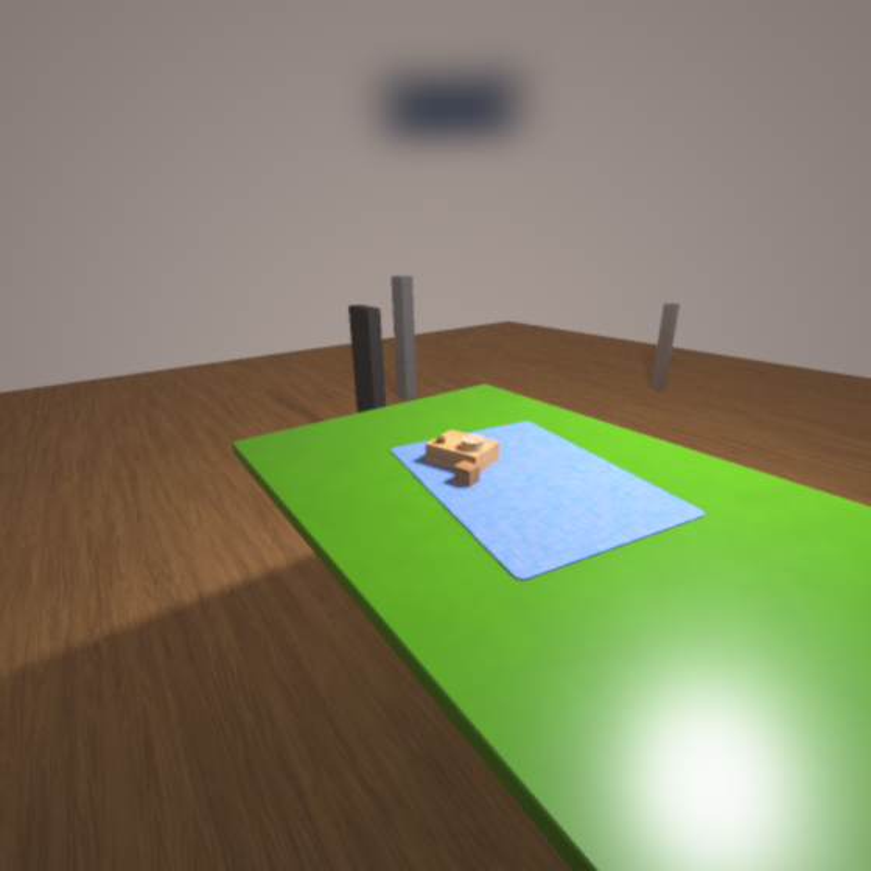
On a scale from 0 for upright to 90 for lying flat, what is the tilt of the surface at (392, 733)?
90°

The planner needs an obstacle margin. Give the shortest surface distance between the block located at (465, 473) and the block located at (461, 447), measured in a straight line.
1 centimeter

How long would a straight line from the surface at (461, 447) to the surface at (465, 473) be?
8 centimeters

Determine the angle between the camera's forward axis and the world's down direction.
68°

